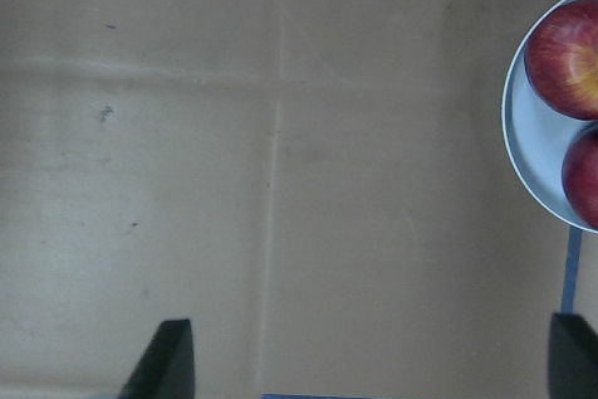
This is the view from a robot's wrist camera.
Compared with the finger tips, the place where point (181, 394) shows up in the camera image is lower.
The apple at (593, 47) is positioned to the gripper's right.
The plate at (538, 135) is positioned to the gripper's right.
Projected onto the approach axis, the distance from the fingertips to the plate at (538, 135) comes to 269 mm.
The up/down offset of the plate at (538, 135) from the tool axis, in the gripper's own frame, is 20 mm up.
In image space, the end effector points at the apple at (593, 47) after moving up.
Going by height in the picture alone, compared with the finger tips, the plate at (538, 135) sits higher.
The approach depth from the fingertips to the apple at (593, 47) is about 207 mm.
